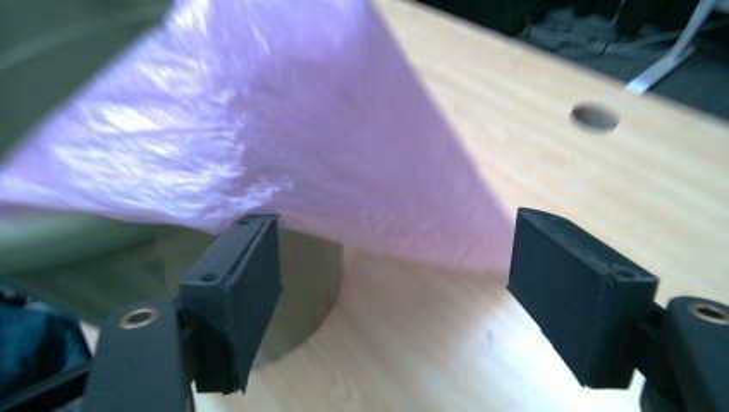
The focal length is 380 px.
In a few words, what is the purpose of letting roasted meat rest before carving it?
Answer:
To help it retain its juices.
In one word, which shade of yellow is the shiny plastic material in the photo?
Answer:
Purple
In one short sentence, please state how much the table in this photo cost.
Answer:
The price of the table cannot be determined from the photo.
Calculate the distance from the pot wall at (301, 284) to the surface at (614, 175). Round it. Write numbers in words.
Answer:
thirteen inches
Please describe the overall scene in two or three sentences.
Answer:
A shiny purple plastic sheet or bag hangs over a rounded green object resting on a light wood-toned table. Two dark gripper fingers extend into the view from the lower left and lower right. A round hole is visible in the tabletop, and a dark area lies beyond its edge.
